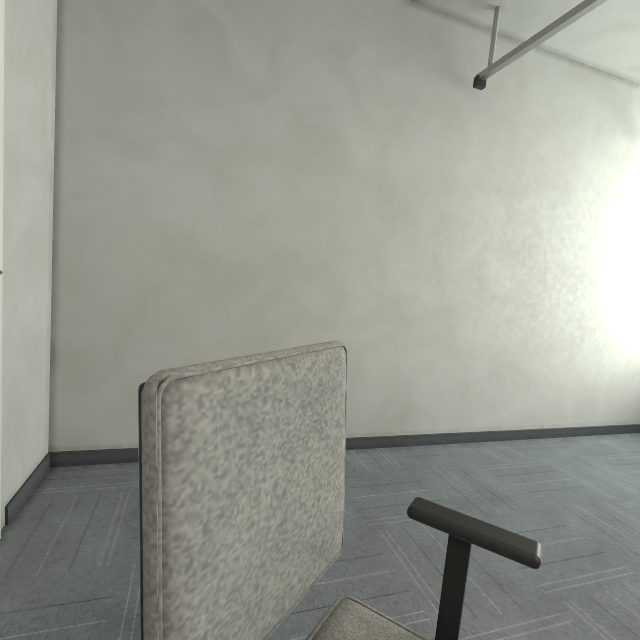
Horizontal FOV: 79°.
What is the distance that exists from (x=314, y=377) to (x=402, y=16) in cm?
258.0

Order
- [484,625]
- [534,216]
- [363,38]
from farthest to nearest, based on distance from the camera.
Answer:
[534,216], [363,38], [484,625]

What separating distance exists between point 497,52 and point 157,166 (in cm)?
229.0

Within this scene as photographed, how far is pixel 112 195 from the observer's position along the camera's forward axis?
6.383 ft

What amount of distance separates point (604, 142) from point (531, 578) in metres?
3.037

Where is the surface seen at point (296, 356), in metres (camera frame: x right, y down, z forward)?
(-0.037, 0.057, 0.605)

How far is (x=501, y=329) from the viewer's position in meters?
2.820

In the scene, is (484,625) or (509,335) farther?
(509,335)

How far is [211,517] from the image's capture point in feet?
1.481

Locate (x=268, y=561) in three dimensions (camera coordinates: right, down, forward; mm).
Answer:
(-75, 349, 556)

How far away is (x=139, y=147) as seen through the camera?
195.6 cm

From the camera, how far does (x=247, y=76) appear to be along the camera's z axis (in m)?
2.073

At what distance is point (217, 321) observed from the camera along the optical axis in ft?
7.162

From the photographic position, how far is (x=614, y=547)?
1759 millimetres

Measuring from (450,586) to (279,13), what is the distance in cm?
259.6

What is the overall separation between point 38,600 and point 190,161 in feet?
6.317

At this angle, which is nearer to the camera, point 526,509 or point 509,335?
point 526,509

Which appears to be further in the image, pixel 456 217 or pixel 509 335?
pixel 509 335

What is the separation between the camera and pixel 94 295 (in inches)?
77.78

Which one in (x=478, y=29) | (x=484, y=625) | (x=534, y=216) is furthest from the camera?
(x=534, y=216)

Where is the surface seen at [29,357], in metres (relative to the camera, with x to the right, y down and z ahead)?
(-1.281, 0.165, 1.696)

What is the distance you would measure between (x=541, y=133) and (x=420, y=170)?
1.022 m

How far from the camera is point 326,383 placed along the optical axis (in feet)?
2.190
